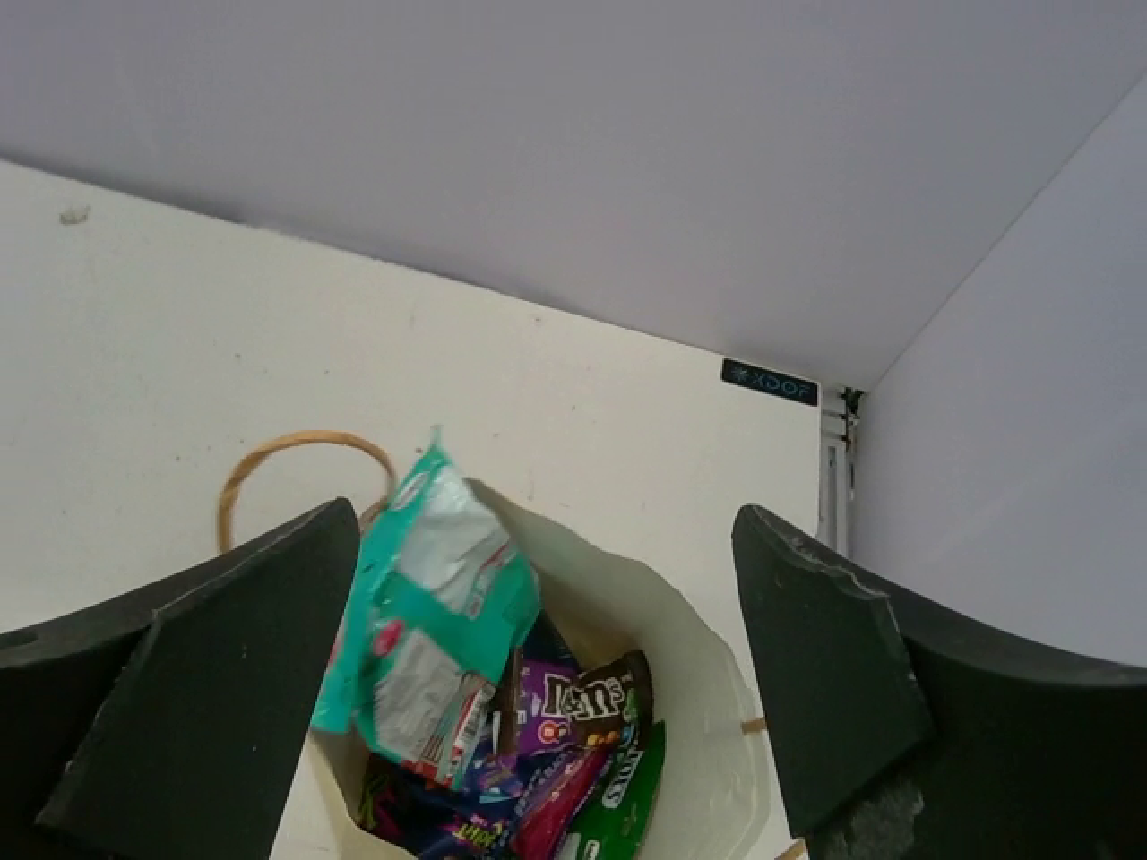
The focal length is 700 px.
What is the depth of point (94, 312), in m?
0.684
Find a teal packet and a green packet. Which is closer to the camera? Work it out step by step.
Teal packet: at (443, 599), depth: about 33.7 cm
Green packet: at (606, 832), depth: about 39.8 cm
Compare the depths: 33.7 < 39.8
Closer to the camera: teal packet
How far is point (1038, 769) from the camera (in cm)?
5.6
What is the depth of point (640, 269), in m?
0.715
